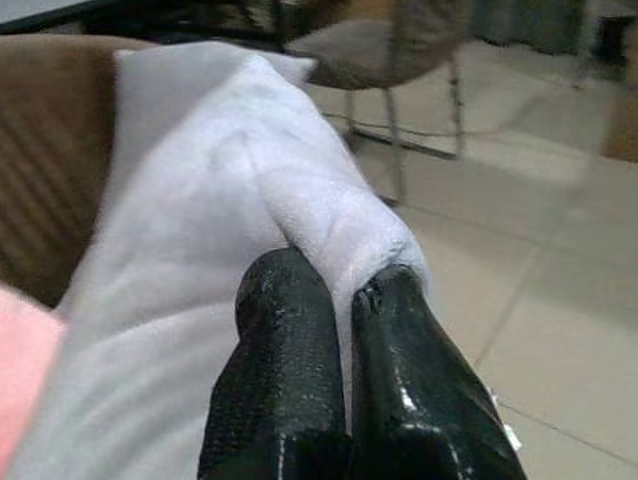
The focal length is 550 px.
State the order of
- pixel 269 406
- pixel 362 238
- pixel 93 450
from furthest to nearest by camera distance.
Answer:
pixel 93 450, pixel 362 238, pixel 269 406

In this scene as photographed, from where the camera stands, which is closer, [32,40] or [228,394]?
[228,394]

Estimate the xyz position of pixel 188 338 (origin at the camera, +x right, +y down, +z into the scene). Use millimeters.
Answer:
(-28, 21, 115)

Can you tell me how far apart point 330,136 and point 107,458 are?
94 mm

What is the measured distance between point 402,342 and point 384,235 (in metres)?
0.020

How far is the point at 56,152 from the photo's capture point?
76.8 centimetres

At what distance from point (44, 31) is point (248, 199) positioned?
1.144 meters

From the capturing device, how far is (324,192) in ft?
0.322

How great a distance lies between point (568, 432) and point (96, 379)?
3.418 feet

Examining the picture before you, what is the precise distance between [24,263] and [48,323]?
0.510 ft

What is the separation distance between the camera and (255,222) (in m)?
0.111

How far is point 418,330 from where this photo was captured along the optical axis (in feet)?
0.229

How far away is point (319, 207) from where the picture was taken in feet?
0.305

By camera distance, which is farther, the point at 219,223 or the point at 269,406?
the point at 219,223

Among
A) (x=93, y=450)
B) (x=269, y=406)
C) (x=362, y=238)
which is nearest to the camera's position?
(x=269, y=406)

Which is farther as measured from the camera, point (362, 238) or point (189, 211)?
point (189, 211)

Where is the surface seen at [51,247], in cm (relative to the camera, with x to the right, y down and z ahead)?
(-38.6, 1.1, 76.6)

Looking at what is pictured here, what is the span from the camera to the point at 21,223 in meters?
0.738

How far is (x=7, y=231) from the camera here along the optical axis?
2.377 feet

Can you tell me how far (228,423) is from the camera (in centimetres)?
6.2

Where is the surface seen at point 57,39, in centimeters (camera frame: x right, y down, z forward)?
(-40.4, -31.0, 81.9)

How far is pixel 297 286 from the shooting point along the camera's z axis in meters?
0.076

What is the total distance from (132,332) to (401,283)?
75 mm
